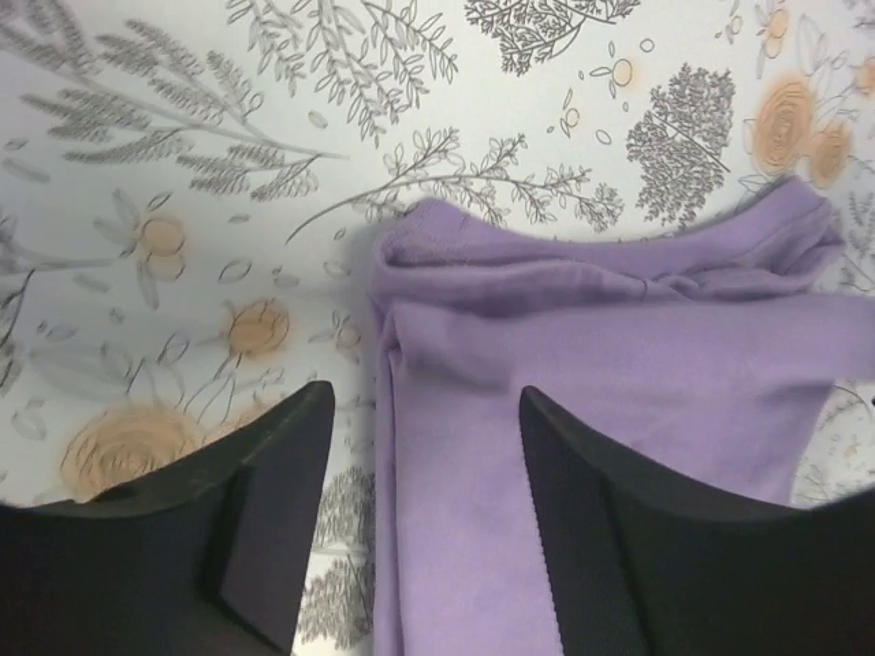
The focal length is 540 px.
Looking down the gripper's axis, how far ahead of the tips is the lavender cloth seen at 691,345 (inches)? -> 2.1 in or so.
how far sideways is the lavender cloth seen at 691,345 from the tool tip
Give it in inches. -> For the lavender cloth seen at 691,345: 4.3 in to the right.
